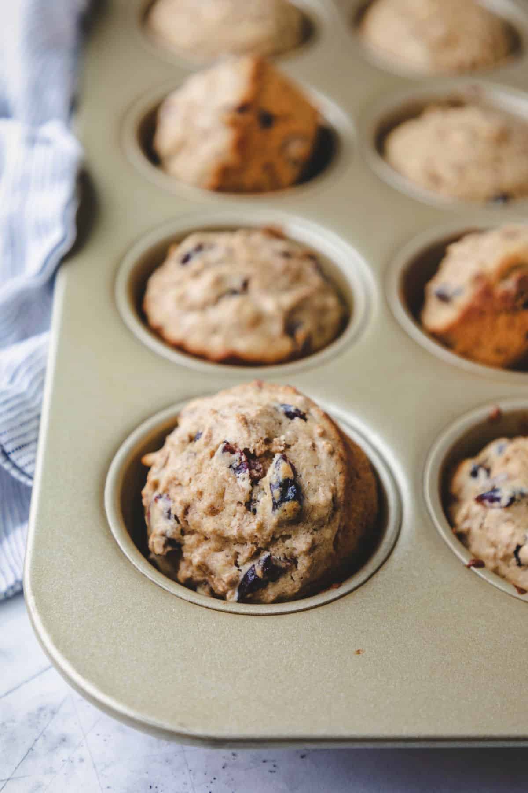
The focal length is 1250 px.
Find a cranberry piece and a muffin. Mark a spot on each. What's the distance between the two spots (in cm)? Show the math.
Cranberry piece: at (284, 488), depth ≈ 29.3 cm
Muffin: at (258, 496), depth ≈ 29.4 cm
Difference across the image ≈ 0.6 cm
Depth difference = 29.4 − 29.3 = 0.1 cm
Total distance = √(difference across the image² + depth difference²) = √(0.6² + 0.1²) = 0.6 cm
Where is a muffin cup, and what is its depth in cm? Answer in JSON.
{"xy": [136, 525], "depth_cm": 32.0}
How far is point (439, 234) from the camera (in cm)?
39.7
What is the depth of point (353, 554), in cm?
30.6
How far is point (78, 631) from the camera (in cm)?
28.1
